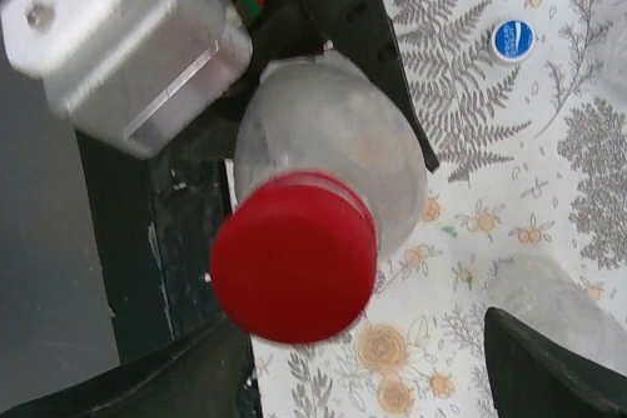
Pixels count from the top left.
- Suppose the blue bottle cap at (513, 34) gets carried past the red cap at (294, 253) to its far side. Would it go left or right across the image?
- left
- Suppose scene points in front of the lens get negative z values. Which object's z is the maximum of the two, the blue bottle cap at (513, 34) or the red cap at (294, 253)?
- the red cap
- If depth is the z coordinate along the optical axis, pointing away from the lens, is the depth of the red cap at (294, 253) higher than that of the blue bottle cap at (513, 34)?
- no
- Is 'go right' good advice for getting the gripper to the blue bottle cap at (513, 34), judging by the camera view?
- yes
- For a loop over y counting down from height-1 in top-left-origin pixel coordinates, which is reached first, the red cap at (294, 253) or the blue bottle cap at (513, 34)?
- the red cap
